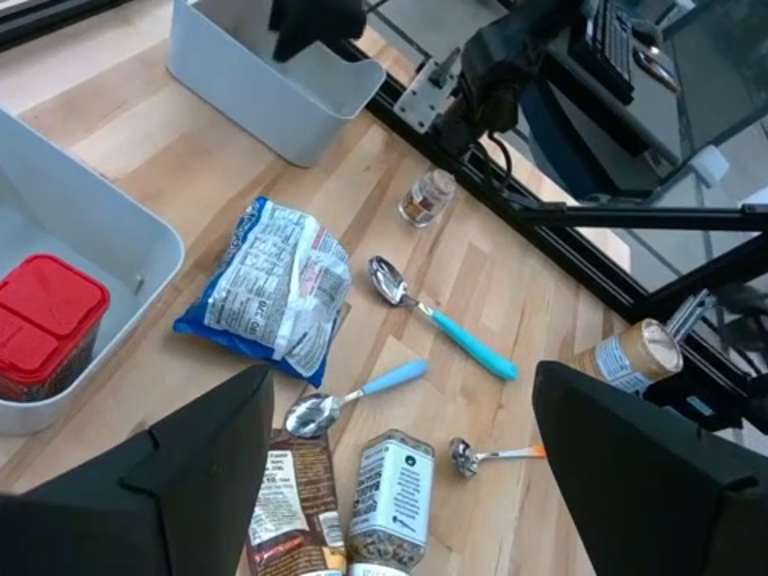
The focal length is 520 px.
How far must I translate sideways so my jaws align with the snack bag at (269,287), in cm?

left by 7.6 centimeters

Distance from the jaw tips to the snack bag along the approach axis, in cm?

26.1 centimeters

